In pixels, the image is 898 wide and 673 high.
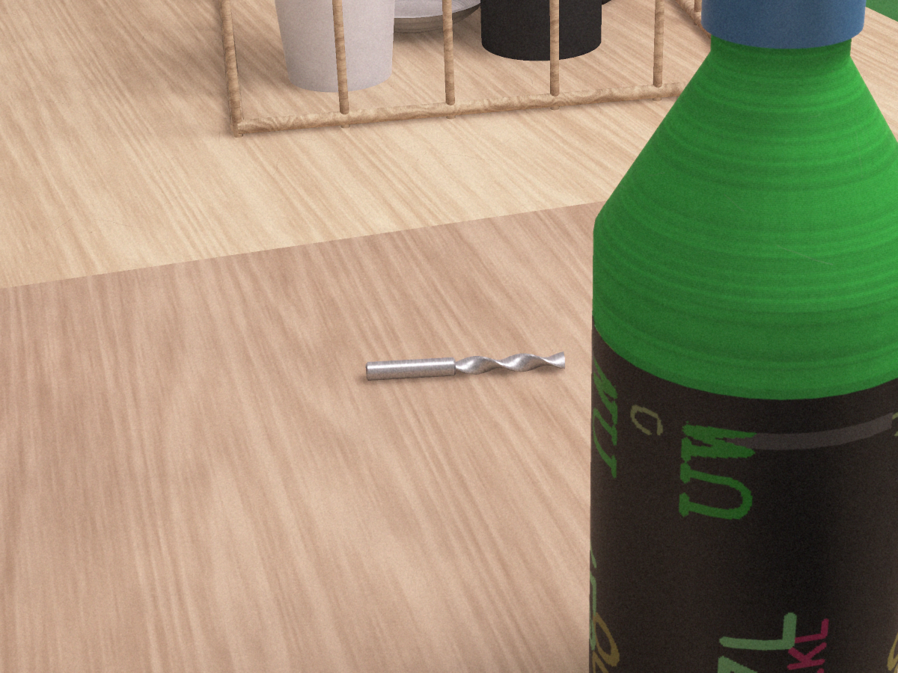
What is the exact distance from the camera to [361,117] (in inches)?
29.01

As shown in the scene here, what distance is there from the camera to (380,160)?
705 millimetres

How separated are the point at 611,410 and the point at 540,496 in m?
0.15

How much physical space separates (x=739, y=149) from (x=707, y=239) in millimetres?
18

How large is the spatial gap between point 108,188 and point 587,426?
27.0cm

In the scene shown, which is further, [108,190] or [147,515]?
[108,190]

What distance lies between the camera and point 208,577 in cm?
45.2

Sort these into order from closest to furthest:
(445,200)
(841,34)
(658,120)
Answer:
(841,34) < (445,200) < (658,120)

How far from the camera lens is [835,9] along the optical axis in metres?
0.30

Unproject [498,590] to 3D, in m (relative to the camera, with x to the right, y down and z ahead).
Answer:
(0.013, 0.068, 0.442)

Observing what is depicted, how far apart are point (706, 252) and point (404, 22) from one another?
54.6 centimetres

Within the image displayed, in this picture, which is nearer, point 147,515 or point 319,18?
point 147,515

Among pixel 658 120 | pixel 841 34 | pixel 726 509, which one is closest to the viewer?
pixel 841 34

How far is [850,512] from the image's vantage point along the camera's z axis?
326mm

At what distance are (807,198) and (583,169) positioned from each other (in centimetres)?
38.9

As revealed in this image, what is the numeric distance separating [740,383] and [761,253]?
2.5 cm

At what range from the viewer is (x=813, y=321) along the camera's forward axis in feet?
0.99

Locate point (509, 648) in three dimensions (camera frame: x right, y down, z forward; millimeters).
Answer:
(15, 79, 421)

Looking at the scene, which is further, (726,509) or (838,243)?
(726,509)

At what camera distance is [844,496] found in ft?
1.06

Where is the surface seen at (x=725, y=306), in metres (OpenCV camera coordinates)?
(0.051, -0.006, 0.305)

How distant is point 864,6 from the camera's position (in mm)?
305

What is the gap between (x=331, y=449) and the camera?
50.6 cm
